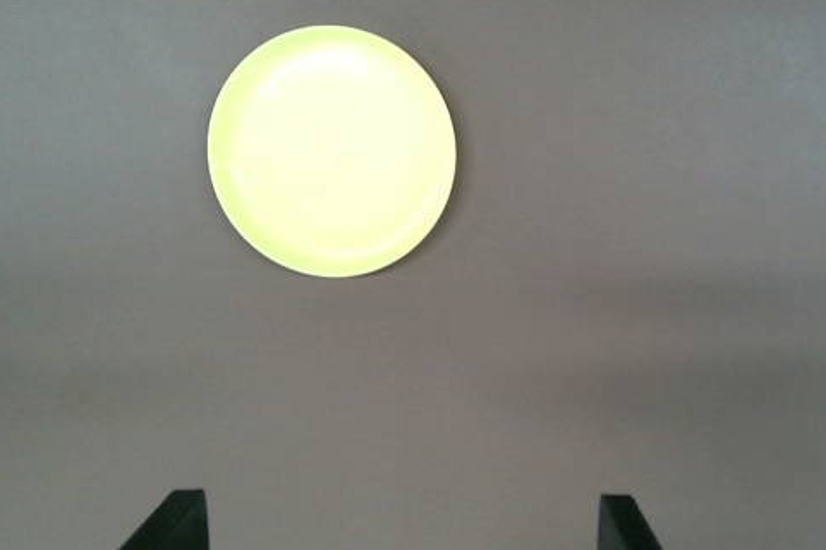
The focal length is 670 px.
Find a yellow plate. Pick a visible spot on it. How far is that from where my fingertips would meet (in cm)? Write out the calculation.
Where the fingertips would meet: at (410, 511), depth ~ 16.4 cm
Yellow plate: at (334, 155), depth ~ 50.7 cm
Ahead = object depth - fingertip depth = 50.7 - 16.4 = 34.3 cm
Right of the fingertips ~ -8.1 cm
Down from the fingertips ~ -14.6 cm
Distance = sqrt(ahead**2 + right**2 + down**2) = sqrt(34.3**2 + (-8.1)**2 + (-14.6)**2) = 38.1 cm
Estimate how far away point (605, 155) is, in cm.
51.2
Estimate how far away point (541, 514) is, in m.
0.562
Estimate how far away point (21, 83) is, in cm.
50.2
